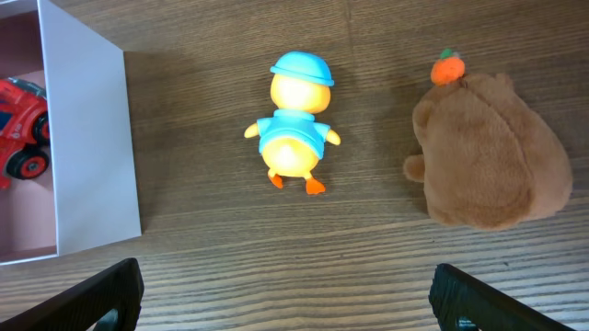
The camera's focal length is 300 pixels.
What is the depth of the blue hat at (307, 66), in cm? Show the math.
True span ≈ 4.2 cm
Opposite edges: (278, 59), (329, 72)
Apparent span = √((329 − 278)² + (72 − 59)²) = 53 px
Distance from the camera = focal length × true span / apparent span = 300 × 4.2 / 53 = 23.8 cm
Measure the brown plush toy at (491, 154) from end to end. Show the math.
True span ≈ 11.1 cm
Opposite edges: (479, 227), (505, 75)
Apparent span = √((505 − 479)² + (227 − 75)²) = 154 px
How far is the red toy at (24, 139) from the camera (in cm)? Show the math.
True span ≈ 9.5 cm
Opposite edges: (24, 81), (24, 178)
Apparent span = 178 − 81 = 97 px
Distance from the camera = focal length × true span / apparent span = 300 × 9.5 / 97 = 29.4 cm
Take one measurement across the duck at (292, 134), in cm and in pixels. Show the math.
True span ≈ 11.6 cm
Opposite edges: (276, 187), (318, 56)
Apparent span = √((318 − 276)² + (187 − 56)²) = 138 px
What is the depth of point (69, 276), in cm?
29.4
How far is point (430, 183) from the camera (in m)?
0.221
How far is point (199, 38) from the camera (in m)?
0.296
